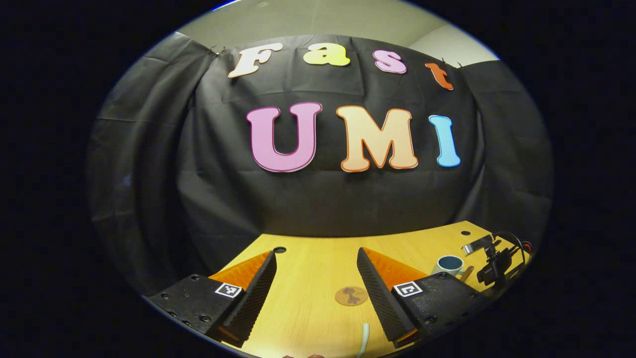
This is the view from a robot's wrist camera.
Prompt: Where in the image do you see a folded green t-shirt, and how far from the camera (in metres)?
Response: no folded green t-shirt in view

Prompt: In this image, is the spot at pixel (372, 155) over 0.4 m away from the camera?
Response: yes

